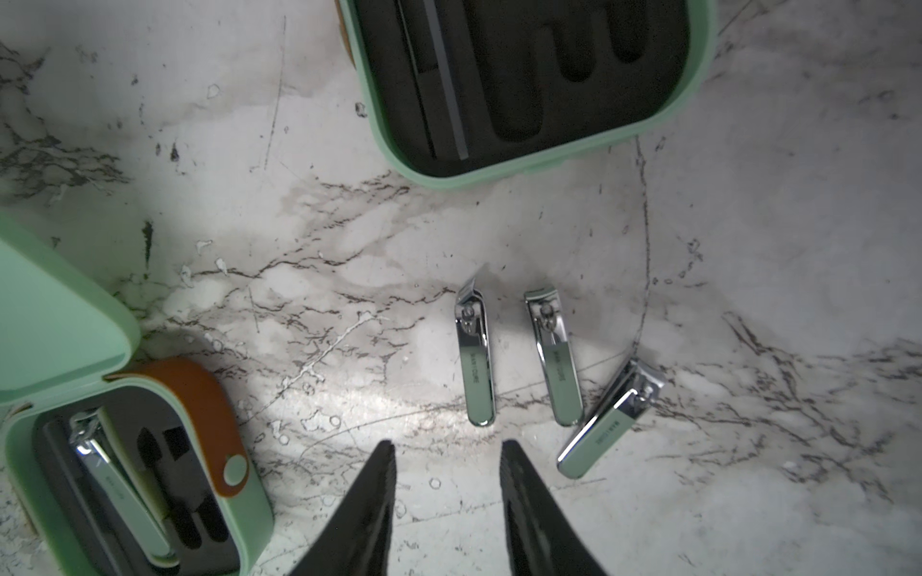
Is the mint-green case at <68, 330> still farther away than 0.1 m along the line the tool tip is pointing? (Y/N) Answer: N.
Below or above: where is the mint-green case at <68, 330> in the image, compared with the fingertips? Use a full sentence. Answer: The mint-green case at <68, 330> appears above the fingertips in the image.
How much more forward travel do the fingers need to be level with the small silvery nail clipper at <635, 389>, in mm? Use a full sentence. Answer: Along the gripper's pointing direction, the small silvery nail clipper at <635, 389> lies ahead of the fingertips by 30 mm.
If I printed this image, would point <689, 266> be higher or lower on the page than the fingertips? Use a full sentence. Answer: In the image, point <689, 266> appears higher than the fingertips.
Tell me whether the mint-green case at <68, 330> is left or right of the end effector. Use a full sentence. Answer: To grasp the mint-green case at <68, 330>, the jaws have to slide left.
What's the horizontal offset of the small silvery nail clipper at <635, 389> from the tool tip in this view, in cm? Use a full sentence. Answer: The arm's lateral step to align the jaws with the small silvery nail clipper at <635, 389> is 7 cm right.
